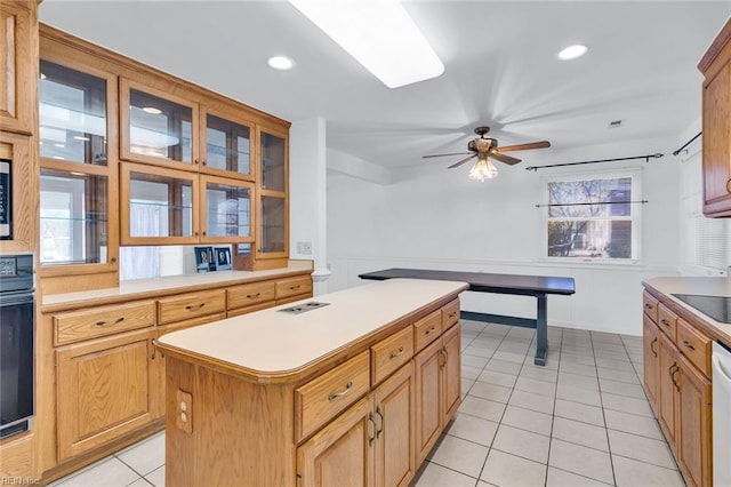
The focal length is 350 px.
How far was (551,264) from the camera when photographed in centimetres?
470

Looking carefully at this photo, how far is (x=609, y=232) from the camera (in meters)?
4.45

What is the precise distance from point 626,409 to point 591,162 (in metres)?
3.07

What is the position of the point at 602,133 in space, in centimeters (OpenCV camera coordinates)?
(265, -123, 389)

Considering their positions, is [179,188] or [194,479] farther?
[179,188]

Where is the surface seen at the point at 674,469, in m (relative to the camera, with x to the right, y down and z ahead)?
(1.68, 1.23, 1.90)

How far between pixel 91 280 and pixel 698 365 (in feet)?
10.7

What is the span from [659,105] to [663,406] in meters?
2.51

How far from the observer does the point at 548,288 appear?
3.25 metres

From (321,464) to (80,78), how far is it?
255cm

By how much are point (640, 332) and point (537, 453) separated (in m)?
3.24

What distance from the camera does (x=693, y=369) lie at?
1.60 m

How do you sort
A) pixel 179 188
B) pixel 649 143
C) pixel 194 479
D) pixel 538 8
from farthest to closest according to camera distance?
pixel 649 143 → pixel 179 188 → pixel 538 8 → pixel 194 479

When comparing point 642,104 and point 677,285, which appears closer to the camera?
point 677,285

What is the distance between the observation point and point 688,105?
3.06 metres

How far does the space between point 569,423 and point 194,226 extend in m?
3.10

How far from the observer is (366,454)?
51.0 inches

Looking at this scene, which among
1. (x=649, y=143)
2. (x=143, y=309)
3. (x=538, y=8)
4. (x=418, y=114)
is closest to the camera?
(x=538, y=8)

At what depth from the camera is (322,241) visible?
3.47 m

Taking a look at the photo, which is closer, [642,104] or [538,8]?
[538,8]

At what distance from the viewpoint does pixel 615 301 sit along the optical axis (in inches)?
173

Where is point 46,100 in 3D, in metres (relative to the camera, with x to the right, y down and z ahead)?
(-1.85, -0.83, 2.02)

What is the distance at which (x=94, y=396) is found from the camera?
1.94 metres
